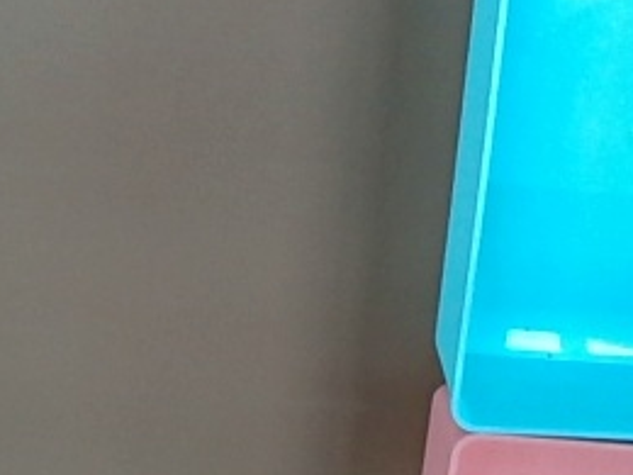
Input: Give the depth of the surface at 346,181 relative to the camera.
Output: About 59.2 cm
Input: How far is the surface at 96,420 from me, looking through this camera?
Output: About 61.5 cm
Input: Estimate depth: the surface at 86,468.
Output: About 62.2 cm
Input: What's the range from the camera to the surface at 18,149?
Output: About 57.4 cm
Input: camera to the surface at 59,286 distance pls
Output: About 59.4 cm
